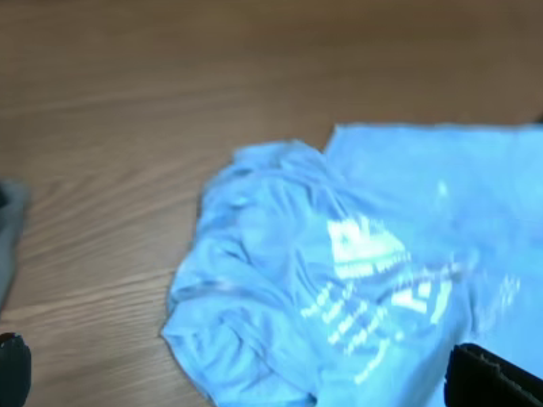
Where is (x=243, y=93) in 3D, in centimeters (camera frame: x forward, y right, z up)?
(55.7, -3.7, 13.9)

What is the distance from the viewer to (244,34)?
589 millimetres

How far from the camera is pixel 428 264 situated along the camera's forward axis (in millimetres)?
548

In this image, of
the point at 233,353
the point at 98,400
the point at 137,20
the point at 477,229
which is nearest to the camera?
the point at 98,400

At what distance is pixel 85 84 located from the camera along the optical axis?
50.1 centimetres

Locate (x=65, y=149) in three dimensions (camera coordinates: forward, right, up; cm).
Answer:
(46.8, -22.6, 5.9)

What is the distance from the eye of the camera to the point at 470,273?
56.1 cm

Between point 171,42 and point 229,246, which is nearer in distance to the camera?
point 229,246

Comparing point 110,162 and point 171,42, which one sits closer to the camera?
point 110,162

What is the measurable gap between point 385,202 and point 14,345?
513 mm

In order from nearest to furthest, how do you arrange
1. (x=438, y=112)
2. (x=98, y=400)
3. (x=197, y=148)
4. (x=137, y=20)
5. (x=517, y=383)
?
(x=517, y=383) < (x=98, y=400) < (x=197, y=148) < (x=137, y=20) < (x=438, y=112)

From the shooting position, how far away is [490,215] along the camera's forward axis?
60.0cm

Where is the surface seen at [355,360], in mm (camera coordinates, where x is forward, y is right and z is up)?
(482, 90, -170)

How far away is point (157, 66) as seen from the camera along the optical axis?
1.756 ft

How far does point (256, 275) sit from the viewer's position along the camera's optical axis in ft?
1.578

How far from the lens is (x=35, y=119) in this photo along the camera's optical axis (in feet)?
1.540

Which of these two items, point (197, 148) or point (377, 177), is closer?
point (197, 148)

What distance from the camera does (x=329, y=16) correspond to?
0.642 meters

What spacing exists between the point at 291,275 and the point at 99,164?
0.246 meters

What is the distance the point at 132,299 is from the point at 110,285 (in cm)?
2.6

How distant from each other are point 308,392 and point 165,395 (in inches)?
5.71

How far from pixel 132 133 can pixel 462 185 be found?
432mm

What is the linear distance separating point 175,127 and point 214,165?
0.065 meters
